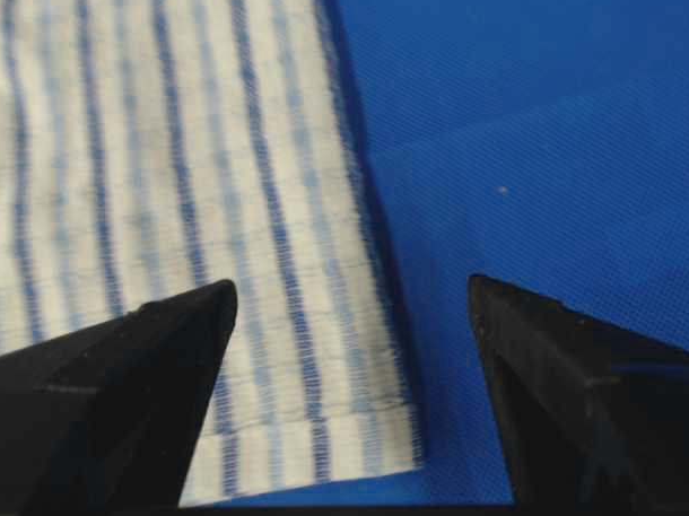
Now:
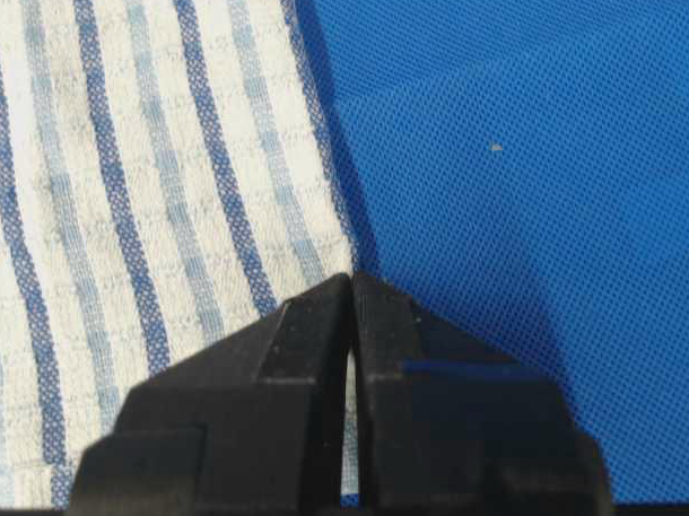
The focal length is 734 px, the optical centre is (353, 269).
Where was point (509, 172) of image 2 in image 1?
[513, 208]
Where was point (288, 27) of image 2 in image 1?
[331, 93]
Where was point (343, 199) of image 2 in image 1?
[371, 231]
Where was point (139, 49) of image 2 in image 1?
[210, 110]
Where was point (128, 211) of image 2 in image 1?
[196, 241]
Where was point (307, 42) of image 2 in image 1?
[347, 104]
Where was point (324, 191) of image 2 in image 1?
[354, 222]
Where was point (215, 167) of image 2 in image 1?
[267, 203]
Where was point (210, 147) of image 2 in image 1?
[264, 187]
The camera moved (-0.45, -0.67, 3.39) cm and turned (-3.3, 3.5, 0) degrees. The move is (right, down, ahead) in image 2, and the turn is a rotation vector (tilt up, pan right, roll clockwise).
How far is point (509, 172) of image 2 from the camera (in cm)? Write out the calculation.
Match in image 1: (513, 208)
Lens distortion: small
Without the rotation = (513, 208) rotated by (3.3, -3.5, 0) degrees = (467, 166)
Disparity in x = 467 - 509 = -42 px
Pixels from centre = 467 - 353 = 114 px
Depth = (focal length * move right - pixels from centre * move ahead) / disparity = (734 * (-0.45) - 114 * 3.39) / (-42) = (-330.3 - 386.46) / (-42) = -716.76 / (-42) = 17.1 cm
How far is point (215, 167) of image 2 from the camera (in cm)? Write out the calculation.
Match in image 1: (267, 203)
Lens distortion: small
Without the rotation = (267, 203) rotated by (3.3, -3.5, 0) degrees = (220, 159)
Disparity in y = 159 - 167 = -8 px, too small to triangulate
Estimated depth: about 16.8 cm
